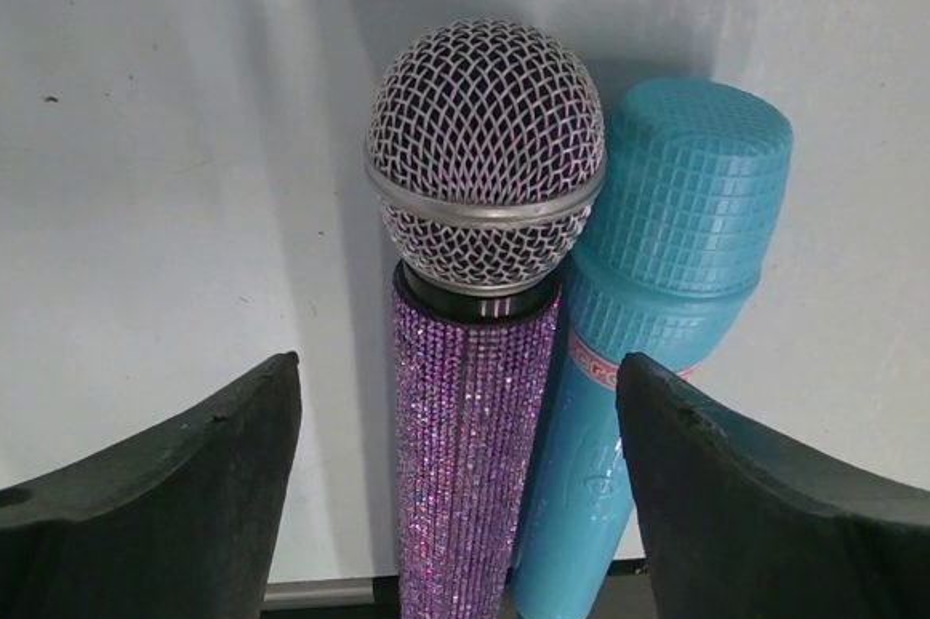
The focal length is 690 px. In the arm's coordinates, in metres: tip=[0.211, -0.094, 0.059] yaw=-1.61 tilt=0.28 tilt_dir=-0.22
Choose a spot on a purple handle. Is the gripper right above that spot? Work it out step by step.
Purple handle: at (471, 368)
Spot straight below the gripper: (455, 351)
Error right in the image ≈ 0.004 m
Error up in the image ≈ -0.006 m
Image right, in the arm's axes = (cos(yaw), sin(yaw)) = (cos(-1.61), sin(-1.61)) = (-0.039, -0.999)
Image up, in the arm's axes = (-sin(yaw), cos(yaw)) = (0.999, -0.039)
Move = error right × image right + error up × image up = 0.004 × (-0.039, -0.999) + (-0.006) × (0.999, -0.039) = (-0.006, -0.004) m
New position = tip + move = (0.211, -0.094) + (-0.006, -0.004) = (0.205, -0.098) m
Distance to move = √((-0.006)² + (-0.004)²) = 0.007 m
Lined up (within 0.02 m)? 0.007 < 0.02, so yes
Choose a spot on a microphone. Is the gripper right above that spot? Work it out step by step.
Microphone: at (665, 269)
Spot straight below the gripper: (455, 351)
Error right in the image ≈ 0.045 m
Error up in the image ≈ 0.020 m
Image right, in the arm's axes = (cos(yaw), sin(yaw)) = (cos(-1.61), sin(-1.61)) = (-0.039, -0.999)
Image up, in the arm's axes = (-sin(yaw), cos(yaw)) = (0.999, -0.039)
Move = error right × image right + error up × image up = 0.045 × (-0.039, -0.999) + 0.020 × (0.999, -0.039) = (0.018, -0.046) m
New position = tip + move = (0.211, -0.094) + (0.018, -0.046) = (0.229, -0.140) m
Distance to move = √(0.018² + (-0.046)²) = 0.049 m
Lined up (within 0.02 m)? 0.049 ≥ 0.02, so no
